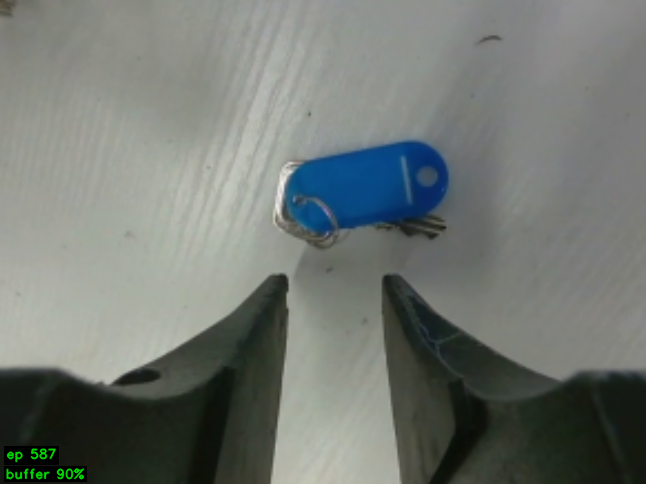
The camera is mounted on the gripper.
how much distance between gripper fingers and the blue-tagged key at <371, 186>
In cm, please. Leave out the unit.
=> 3.2
